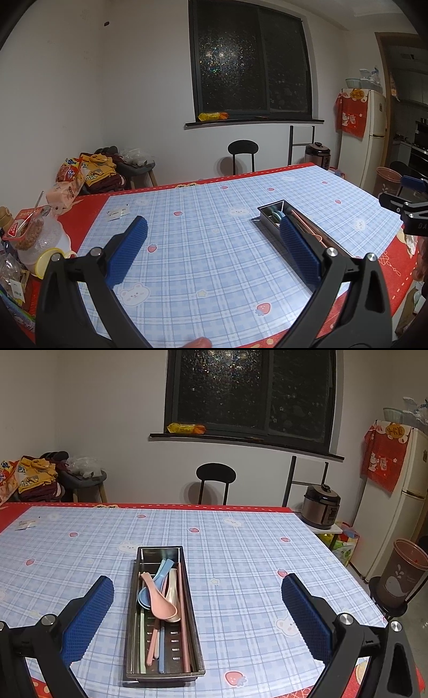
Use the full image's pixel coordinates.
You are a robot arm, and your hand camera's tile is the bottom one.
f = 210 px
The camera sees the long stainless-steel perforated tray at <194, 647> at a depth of 24.6 cm.
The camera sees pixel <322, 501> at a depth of 125.6 cm.
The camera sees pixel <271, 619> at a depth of 34.0 cm.
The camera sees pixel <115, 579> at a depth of 38.2 cm.
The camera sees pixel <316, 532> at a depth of 134.2 cm.
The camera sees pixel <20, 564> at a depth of 34.1 cm.
